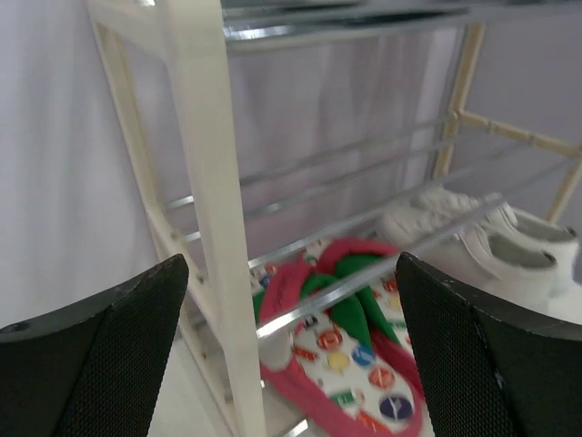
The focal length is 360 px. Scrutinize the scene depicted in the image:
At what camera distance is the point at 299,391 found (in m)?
0.315

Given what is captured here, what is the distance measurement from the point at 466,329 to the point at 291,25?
12.0cm

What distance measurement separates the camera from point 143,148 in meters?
0.299

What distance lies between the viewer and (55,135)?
25.9 centimetres

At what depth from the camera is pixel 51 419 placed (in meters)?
0.069

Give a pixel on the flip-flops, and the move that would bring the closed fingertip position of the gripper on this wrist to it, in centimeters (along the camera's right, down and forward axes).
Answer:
[355,355], offset (6.2, 11.5, 18.9)

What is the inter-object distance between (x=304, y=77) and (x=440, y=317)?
0.347 metres

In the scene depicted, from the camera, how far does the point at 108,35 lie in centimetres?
24.9

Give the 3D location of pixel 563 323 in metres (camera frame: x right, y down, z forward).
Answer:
(0.058, 0.023, 0.074)

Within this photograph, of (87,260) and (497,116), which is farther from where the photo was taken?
(497,116)

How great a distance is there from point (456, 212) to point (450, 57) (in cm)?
24.6

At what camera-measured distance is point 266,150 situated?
1.333 ft

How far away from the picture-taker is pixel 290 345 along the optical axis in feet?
1.065

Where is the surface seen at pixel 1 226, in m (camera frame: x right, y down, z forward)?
(-0.218, 0.007, 0.262)

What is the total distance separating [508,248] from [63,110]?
18.76 inches

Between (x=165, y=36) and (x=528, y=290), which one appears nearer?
(x=165, y=36)

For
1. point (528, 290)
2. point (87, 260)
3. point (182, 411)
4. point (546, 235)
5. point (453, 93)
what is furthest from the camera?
point (453, 93)

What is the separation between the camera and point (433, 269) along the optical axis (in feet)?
0.393
